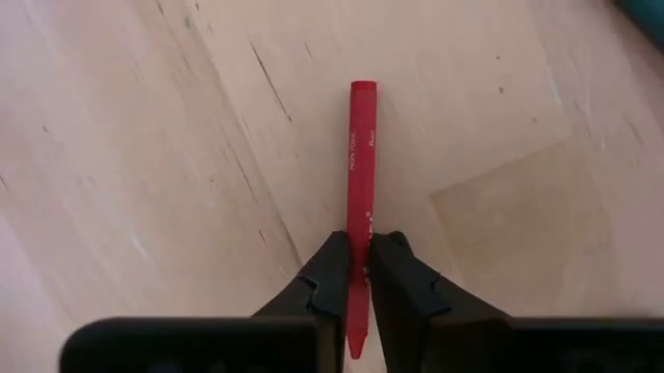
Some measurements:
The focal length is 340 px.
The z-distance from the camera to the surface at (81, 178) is 10.2 cm.
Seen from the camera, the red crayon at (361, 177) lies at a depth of 9.1 cm.
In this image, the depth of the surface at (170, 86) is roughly 9.6 cm.
